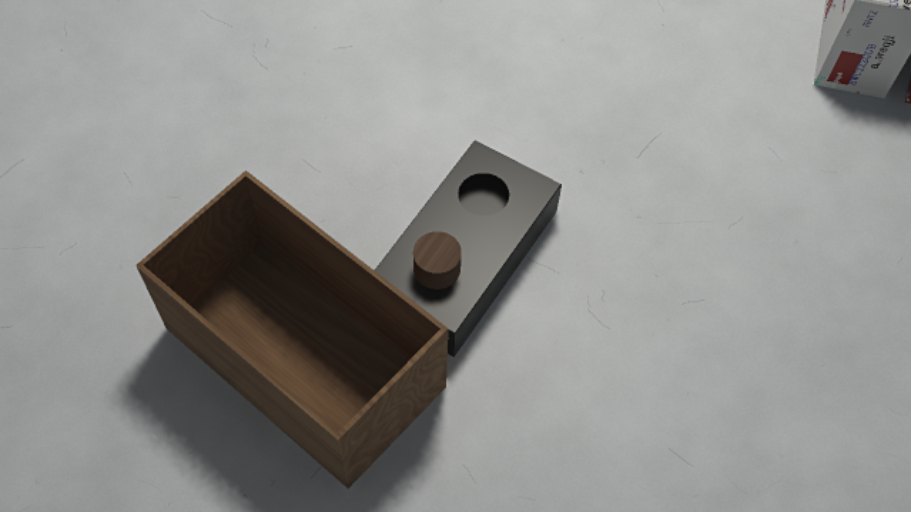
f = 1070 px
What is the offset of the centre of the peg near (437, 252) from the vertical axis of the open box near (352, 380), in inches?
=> 2.6
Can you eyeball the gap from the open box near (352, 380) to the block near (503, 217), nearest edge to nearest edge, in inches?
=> 0.2
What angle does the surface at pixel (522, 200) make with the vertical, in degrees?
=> 90
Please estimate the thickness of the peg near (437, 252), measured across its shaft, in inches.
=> 0.8
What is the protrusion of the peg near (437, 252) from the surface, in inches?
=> 0.5
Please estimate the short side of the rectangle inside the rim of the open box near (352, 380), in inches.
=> 2.2
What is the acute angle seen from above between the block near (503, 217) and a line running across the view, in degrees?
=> 58
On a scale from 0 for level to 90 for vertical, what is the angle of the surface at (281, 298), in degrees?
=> 0
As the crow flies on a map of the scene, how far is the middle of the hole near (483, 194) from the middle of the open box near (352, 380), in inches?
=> 4.1
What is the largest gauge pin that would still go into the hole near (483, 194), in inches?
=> 0.9
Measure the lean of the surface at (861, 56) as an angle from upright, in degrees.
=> 0
